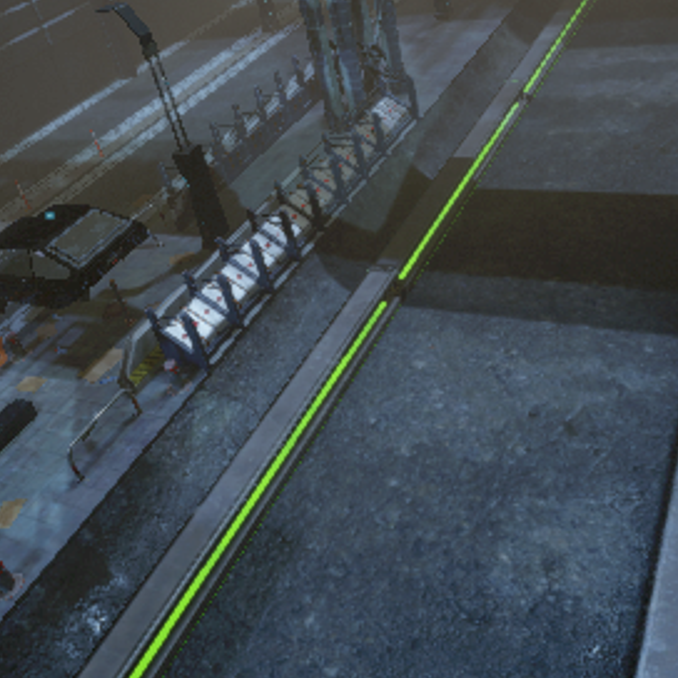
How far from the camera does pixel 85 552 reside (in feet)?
41.1

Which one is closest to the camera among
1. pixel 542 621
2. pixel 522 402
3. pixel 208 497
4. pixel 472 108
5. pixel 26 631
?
pixel 542 621

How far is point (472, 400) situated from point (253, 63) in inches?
769

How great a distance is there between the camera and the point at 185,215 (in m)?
19.7

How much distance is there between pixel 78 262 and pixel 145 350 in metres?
2.14

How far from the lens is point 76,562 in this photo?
40.7 feet

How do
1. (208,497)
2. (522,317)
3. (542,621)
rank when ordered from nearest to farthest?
(542,621), (208,497), (522,317)

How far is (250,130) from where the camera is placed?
74.6 ft

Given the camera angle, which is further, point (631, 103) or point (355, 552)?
point (631, 103)

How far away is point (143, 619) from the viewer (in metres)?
11.4

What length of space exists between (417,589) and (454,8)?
23991 millimetres

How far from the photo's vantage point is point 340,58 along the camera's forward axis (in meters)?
20.6

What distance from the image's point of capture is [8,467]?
14.0 m

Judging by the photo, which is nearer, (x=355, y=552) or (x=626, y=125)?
(x=355, y=552)

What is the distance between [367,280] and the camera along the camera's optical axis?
55.2 feet

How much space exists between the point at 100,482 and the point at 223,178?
1025 cm

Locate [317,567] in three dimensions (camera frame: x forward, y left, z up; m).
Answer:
(12.34, 0.33, -3.41)

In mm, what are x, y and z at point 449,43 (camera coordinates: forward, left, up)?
(26286, -3715, 10027)

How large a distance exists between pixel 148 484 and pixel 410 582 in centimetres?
468

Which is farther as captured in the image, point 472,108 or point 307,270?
point 472,108

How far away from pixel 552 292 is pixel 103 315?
9.53m

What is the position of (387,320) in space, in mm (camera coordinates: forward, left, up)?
(16605, -997, 447)

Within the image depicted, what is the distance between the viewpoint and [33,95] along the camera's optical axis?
2809 cm
